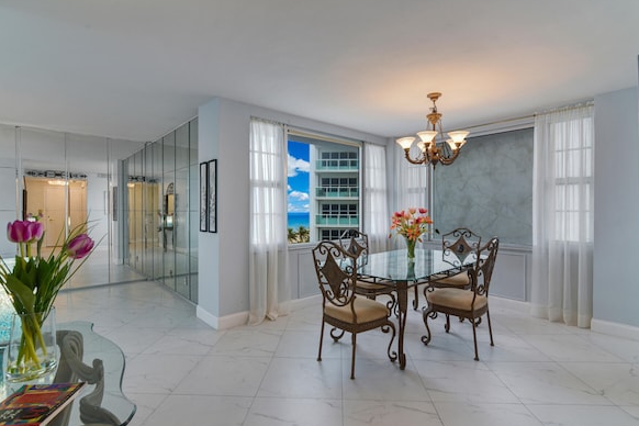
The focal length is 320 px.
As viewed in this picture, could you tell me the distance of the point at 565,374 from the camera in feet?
8.30

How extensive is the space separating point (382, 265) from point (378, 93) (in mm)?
1816

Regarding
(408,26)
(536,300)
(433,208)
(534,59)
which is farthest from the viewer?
(433,208)

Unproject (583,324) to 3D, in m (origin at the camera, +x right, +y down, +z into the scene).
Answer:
(3.01, 1.27, 3.51)

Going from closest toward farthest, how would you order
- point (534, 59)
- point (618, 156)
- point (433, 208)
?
point (534, 59) < point (618, 156) < point (433, 208)

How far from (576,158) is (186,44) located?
13.9ft

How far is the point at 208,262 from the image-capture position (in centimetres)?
383

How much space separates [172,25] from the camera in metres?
2.20

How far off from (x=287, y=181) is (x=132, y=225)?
4.25 m

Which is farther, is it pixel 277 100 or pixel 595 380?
pixel 277 100

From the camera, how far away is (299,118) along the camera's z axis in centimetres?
437

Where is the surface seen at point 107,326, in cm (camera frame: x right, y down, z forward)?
(-243, 131, 374)

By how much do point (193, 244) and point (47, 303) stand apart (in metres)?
3.23

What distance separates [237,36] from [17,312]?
2043 millimetres

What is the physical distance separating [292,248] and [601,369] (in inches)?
135

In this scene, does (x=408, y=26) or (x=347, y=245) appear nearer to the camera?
(x=408, y=26)

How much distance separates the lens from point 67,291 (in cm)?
531

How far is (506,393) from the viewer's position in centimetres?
228

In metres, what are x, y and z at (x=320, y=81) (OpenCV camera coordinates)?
(0.01, -1.27, 3.12)

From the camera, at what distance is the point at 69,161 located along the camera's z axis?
230 inches

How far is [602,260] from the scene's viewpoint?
11.1ft

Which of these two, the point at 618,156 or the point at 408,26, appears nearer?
the point at 408,26

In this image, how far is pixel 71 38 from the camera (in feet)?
7.86
